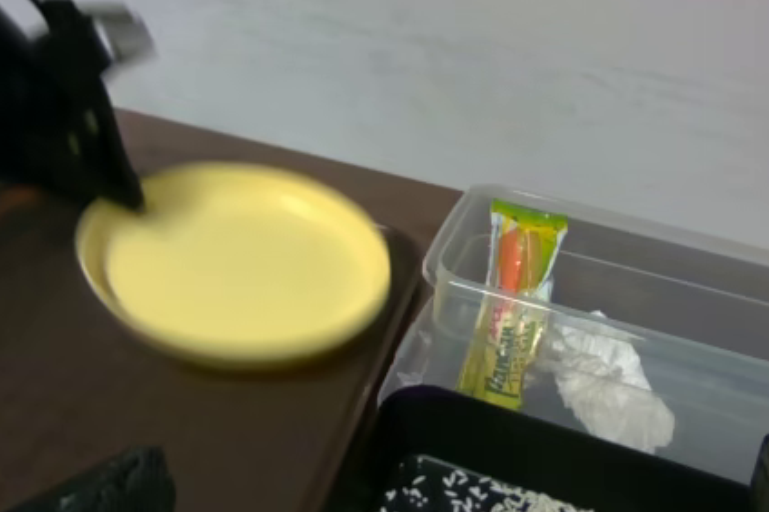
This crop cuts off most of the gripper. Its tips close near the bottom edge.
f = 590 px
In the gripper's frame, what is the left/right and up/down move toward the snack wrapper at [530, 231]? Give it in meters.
Shift 0.046 meters right and 0.051 meters down.

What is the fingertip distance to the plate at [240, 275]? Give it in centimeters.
32.1 centimeters in a straight line.

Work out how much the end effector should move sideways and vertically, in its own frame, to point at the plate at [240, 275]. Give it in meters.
You'd move 0.139 meters left and 0.088 meters down.

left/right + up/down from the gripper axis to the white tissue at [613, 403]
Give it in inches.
Go 3.5 inches right and 5.1 inches down.

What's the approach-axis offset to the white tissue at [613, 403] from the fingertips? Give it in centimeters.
Estimated 19.7 centimeters.

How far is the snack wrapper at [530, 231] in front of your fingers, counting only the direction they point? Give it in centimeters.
25.8 centimeters more.

